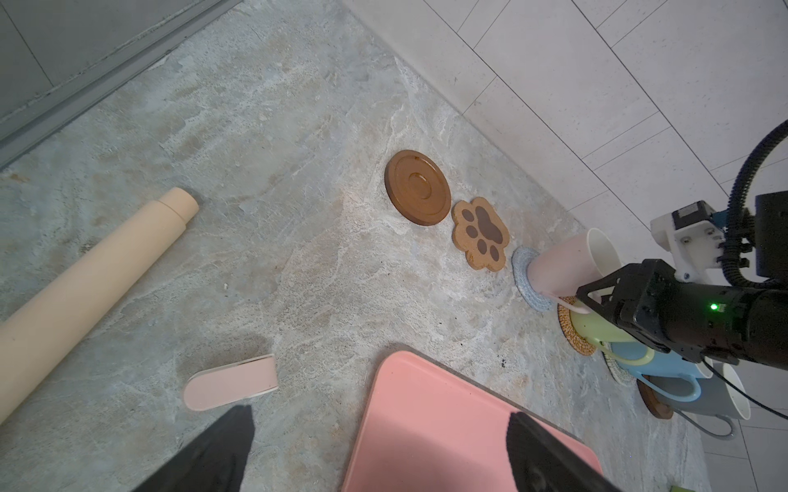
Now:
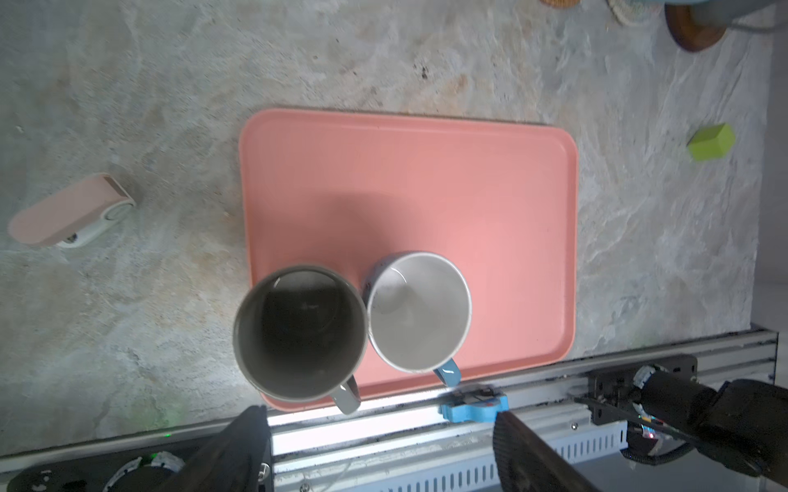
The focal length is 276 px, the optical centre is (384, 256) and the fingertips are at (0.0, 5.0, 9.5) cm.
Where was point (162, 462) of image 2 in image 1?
out of view
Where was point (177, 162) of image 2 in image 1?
[321, 361]
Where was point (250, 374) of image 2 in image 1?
out of view
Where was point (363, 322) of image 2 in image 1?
out of view
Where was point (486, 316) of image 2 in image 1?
out of view
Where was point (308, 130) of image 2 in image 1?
[423, 375]
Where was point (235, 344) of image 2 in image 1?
out of view
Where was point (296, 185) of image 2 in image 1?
[401, 421]
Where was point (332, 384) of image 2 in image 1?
out of view
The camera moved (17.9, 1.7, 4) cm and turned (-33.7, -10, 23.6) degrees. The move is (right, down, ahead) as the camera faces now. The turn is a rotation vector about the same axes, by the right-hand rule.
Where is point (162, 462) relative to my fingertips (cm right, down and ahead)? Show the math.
Match in image 1: out of view, so can't triangulate
Estimated depth ≈ 23.9 cm
Right of the camera ≈ -19.3 cm
Down from the camera ≈ 16.8 cm
From the fingertips = (right, down, depth) − fingertips = (-19.3, 16.8, 23.9) − (0.0, 5.0, 9.5) = (-19.3, 11.8, 14.4) cm
If I closed now, would that point be between the fingertips? no
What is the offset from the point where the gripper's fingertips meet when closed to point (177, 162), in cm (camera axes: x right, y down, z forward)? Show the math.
Match in image 1: (321, 361)
Lens distortion: small
Corrected for the turn = (321, 361) rotated by (33.7, 10, -23.6) degrees = (384, 202)
Parallax in x = 384 − 177 = 207 px
Pixels from centre = 384 − 384 = 0 px
Depth = (focal length × move right − pixels from centre × move ahead) / parallax = (276 × 17.9 − 0 × 4) / 207 = (4940.4 − 0) / 207 = 4940.4 / 207 = 23.9 cm
Right of the camera ≈ -17.9 cm
Down from the camera ≈ -7.6 cm
From the fingertips = (right, down, depth) − fingertips = (-17.9, -7.6, 23.9) − (0.0, 5.0, 9.5) = (-17.9, -12.6, 14.4) cm
If I closed now, would that point be between the fingertips? no
